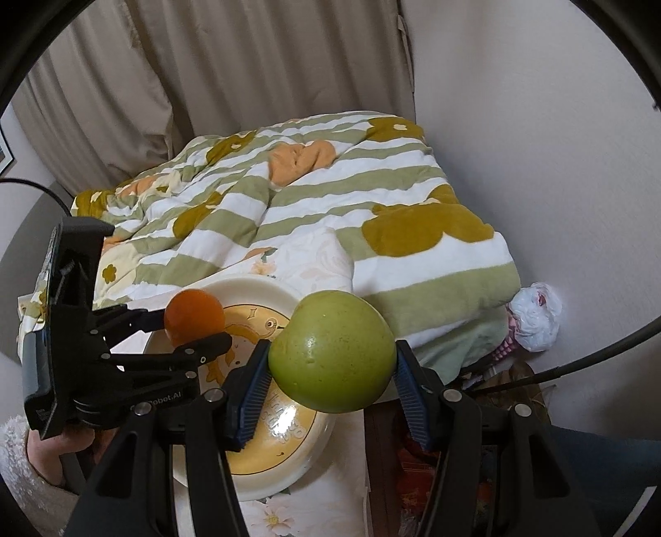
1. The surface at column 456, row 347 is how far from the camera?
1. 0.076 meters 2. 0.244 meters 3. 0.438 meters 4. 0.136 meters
3
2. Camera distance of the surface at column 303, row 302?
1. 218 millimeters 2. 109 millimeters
2
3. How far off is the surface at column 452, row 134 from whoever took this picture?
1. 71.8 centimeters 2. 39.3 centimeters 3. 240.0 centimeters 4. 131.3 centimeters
1
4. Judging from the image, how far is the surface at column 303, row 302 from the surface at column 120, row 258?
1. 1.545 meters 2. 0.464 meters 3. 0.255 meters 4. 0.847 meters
4
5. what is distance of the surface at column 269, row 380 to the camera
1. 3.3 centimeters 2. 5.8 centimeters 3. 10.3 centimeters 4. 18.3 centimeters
3
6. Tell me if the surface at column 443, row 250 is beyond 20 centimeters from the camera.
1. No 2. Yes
2
